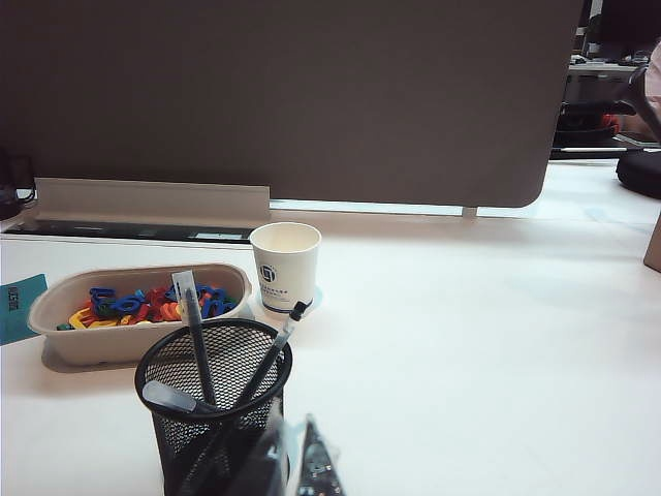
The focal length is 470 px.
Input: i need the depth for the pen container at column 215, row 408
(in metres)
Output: 0.270 metres
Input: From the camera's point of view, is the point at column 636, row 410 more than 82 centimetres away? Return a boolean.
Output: false
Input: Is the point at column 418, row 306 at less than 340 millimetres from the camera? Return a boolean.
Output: false
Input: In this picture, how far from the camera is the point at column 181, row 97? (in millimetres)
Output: 692 millimetres
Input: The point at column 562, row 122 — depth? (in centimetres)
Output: 114.5 centimetres
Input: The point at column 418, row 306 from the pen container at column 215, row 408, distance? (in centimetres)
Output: 29.9 centimetres
